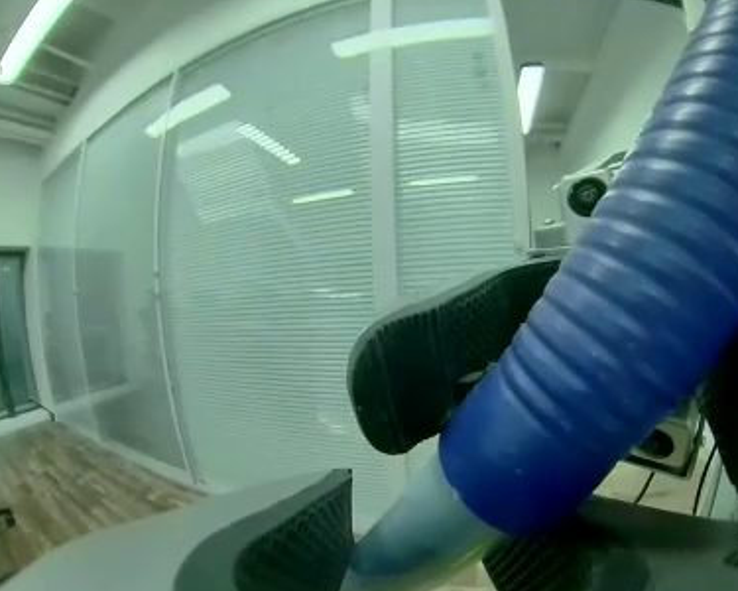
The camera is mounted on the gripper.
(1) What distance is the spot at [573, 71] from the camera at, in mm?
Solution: 2516 mm
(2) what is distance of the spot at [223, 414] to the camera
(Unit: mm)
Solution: 1315 mm
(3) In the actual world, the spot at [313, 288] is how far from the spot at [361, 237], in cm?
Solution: 26.1 cm
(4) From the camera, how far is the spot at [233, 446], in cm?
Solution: 130.8 cm
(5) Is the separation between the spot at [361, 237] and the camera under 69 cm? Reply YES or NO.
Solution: NO
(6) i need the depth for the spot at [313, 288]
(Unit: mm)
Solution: 1128 mm
